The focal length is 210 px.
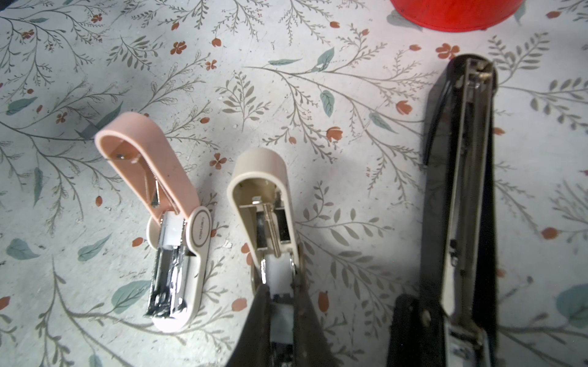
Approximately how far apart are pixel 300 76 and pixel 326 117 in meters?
0.044

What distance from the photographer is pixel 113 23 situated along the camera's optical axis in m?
0.230

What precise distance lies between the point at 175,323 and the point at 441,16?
270mm

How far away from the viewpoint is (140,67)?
0.202 metres

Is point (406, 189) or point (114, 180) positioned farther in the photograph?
point (114, 180)

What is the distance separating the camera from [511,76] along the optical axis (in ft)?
0.480

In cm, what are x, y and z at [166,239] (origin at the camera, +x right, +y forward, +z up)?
(-6.8, 12.1, -3.3)

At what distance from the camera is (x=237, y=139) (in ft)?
0.525

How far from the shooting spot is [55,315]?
0.135 metres

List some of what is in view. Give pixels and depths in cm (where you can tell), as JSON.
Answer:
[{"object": "loose staple strip", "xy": [88, 129], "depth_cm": 18.4}, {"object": "cream stapler", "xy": [261, 178]}, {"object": "pink stapler", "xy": [152, 159], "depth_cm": 9.1}, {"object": "long black stapler", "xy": [470, 178], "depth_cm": 10.1}]

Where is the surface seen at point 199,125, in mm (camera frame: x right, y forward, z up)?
(-68, 169, 41)

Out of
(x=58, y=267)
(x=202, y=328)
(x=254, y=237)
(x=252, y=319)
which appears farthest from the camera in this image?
(x=58, y=267)

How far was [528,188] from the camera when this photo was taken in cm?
12.2

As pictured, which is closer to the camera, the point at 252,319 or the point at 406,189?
the point at 252,319

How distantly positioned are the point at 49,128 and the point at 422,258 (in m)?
0.312

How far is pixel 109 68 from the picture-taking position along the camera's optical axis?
0.207m

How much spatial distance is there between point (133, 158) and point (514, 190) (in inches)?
8.26

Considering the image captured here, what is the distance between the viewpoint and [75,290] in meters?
0.138
